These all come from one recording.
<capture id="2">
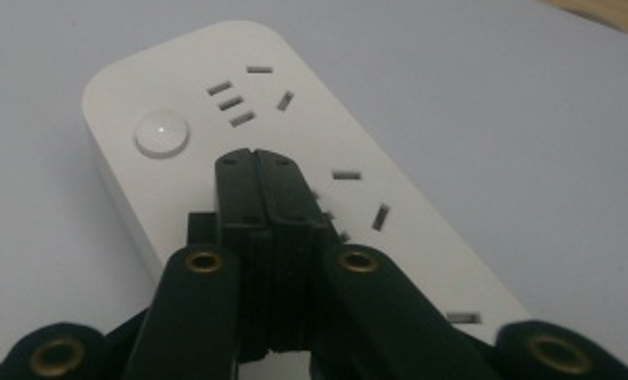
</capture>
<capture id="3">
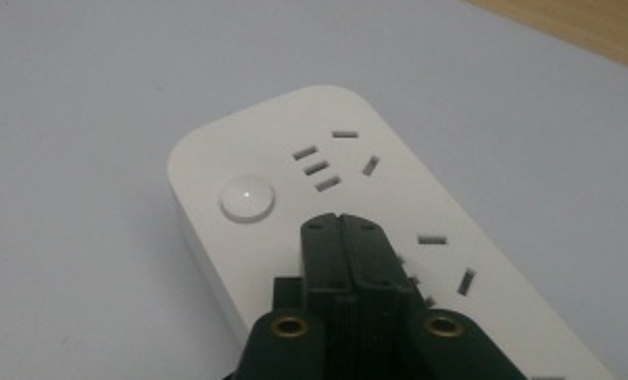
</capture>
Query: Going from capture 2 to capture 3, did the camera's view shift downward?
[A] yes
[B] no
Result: B
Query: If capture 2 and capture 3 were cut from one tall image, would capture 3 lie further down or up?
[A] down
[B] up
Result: B
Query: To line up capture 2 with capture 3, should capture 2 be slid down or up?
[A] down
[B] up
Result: A
